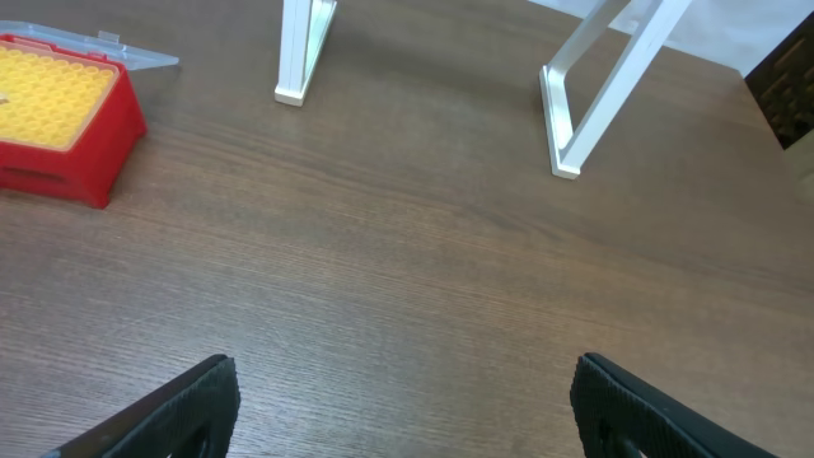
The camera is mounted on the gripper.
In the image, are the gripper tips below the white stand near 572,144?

yes

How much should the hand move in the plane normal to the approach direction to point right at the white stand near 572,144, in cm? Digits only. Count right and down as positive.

(15.7, 4.3)

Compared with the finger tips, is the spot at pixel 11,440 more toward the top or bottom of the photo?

bottom

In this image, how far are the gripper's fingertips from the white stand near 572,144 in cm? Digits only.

36.5

